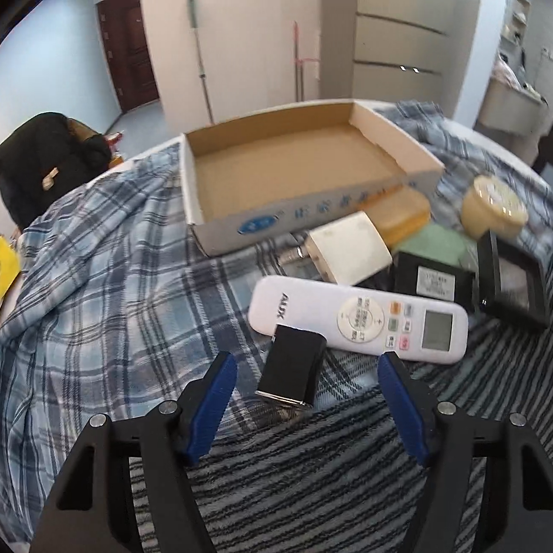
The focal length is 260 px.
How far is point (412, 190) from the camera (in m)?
0.205
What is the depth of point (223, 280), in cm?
19.3
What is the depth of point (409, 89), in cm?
96.0
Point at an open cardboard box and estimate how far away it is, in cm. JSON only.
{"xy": [303, 170], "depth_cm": 26.5}
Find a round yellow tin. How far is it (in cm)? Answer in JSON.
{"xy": [493, 209], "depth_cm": 18.5}
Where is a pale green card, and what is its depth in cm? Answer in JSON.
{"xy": [435, 245], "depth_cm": 20.3}
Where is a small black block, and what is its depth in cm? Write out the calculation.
Pixel: (293, 368)
Endpoints: (265, 360), (319, 373)
Apparent size = sqrt((319 - 265)^2 + (373 - 360)^2) = 56 px
Real size ≈ 2.9 cm
Depth = focal length * real size / apparent size = 260 * 2.9 / 56 = 13.5 cm
